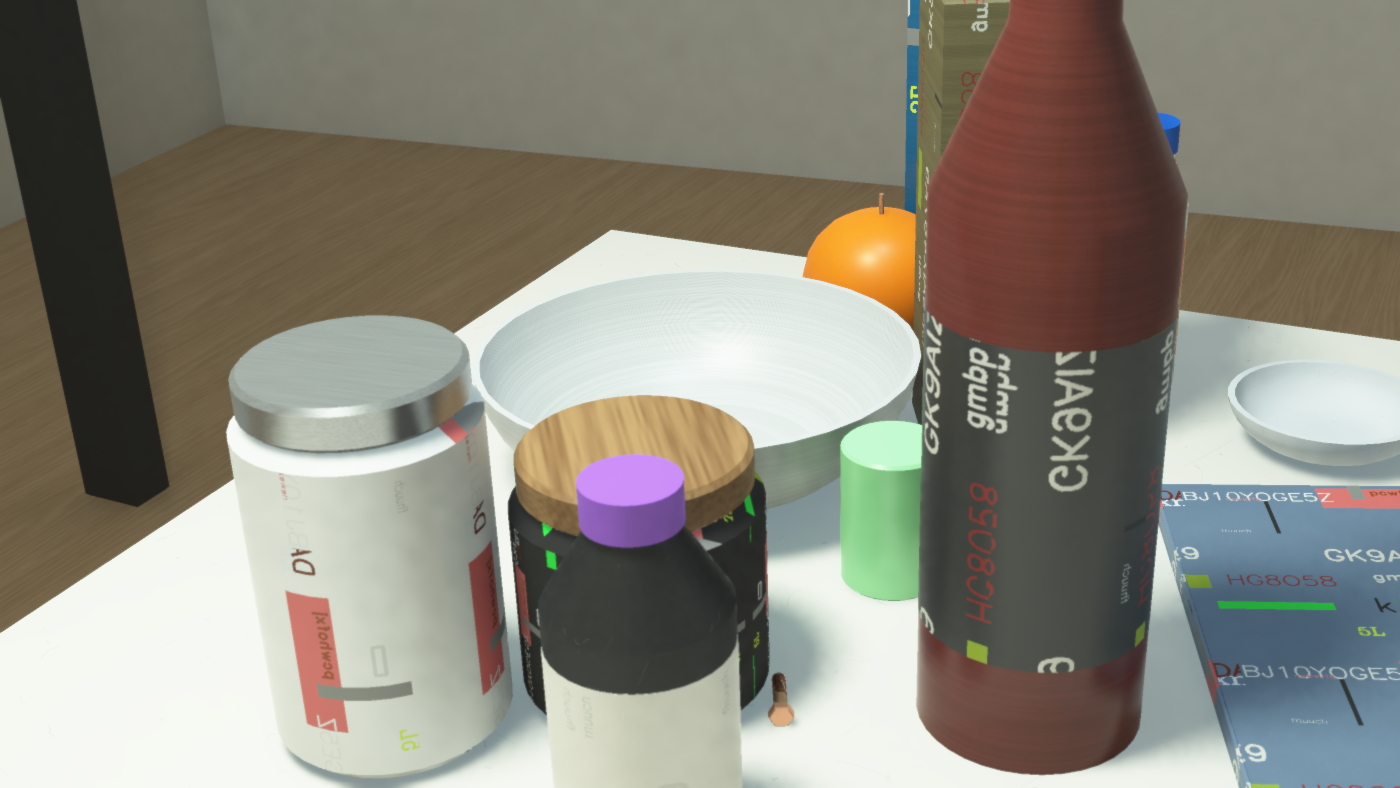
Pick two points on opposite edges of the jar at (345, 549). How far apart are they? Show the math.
True size ≈ 7.8 cm
Endpoints: (248, 559), (497, 534)
Apparent size = √((497 - 248)² + (559 - 534)²) = 250 px
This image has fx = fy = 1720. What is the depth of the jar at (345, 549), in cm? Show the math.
Depth = focal length × true size / apparent size = 1720 × 7.8 / 250 = 53.7 cm
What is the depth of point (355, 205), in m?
3.752
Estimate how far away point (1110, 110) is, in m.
0.477
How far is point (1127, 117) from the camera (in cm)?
48.0
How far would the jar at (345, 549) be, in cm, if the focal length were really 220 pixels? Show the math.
Depth = focal length × true size / apparent size = 220 × 7.8 / 250 = 6.9 cm
